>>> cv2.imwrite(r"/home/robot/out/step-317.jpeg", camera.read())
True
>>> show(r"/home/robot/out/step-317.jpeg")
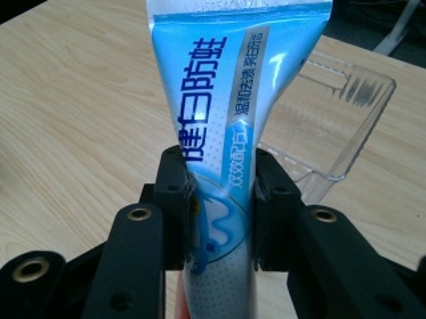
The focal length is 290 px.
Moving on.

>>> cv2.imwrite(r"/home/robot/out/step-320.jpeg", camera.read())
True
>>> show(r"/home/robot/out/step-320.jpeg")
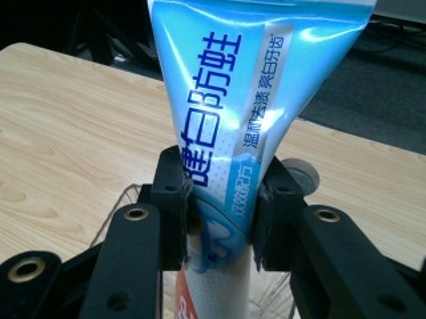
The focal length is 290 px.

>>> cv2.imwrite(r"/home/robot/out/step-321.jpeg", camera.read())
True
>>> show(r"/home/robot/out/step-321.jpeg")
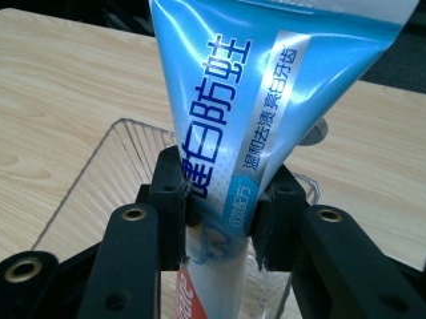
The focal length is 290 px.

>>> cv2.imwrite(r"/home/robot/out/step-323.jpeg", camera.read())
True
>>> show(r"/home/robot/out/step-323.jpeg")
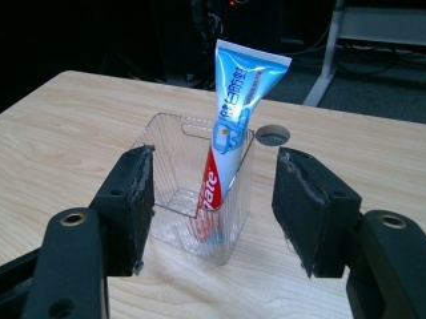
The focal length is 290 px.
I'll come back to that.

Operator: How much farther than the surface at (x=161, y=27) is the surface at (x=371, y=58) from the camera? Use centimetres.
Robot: 25.7 cm
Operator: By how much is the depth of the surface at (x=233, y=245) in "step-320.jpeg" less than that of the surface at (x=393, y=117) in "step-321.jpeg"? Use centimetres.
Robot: 20.8 cm
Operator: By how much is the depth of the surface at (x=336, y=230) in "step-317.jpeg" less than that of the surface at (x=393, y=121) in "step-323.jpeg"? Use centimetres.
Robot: 36.0 cm
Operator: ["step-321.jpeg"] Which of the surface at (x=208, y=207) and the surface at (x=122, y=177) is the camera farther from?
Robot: The surface at (x=122, y=177)
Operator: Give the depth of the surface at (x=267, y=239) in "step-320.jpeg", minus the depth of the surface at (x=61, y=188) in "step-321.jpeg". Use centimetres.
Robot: -18.9 cm
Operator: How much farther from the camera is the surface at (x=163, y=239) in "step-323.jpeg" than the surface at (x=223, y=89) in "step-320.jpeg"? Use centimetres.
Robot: 23.8 cm
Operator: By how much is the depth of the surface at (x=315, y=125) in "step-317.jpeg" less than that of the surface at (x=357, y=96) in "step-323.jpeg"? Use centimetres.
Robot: 118.9 cm
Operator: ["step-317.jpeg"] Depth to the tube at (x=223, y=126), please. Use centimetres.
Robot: 8.5 cm
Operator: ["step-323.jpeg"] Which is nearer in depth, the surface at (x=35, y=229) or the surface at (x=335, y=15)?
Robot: The surface at (x=35, y=229)
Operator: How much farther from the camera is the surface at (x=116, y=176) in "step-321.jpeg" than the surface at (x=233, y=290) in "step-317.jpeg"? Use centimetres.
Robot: 8.6 cm
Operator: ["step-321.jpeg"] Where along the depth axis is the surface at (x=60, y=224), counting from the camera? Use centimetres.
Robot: 13.8 cm
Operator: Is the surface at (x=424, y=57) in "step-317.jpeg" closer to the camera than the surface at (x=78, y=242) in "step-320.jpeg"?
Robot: No
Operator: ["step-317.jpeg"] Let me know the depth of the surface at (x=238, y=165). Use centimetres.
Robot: 8.5 cm
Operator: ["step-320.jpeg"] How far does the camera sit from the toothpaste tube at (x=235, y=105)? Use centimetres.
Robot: 7.9 cm
